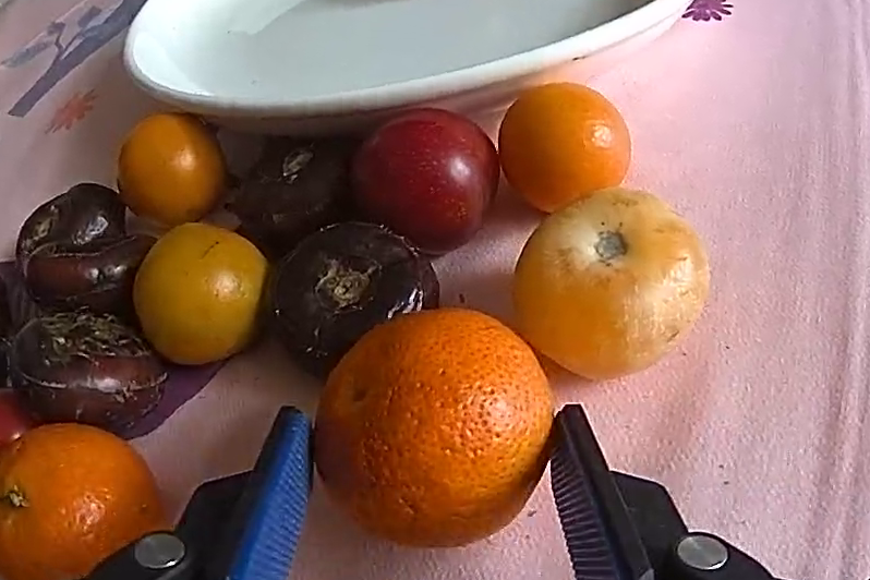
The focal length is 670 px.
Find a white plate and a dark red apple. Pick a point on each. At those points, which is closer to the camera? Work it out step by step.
White plate: at (305, 22), depth: about 29.3 cm
Dark red apple: at (426, 169), depth: about 16.5 cm
Compare the depths: 16.5 < 29.3
Answer: dark red apple
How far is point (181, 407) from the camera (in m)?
0.166
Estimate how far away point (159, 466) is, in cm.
15.5
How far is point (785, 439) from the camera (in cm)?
12.5
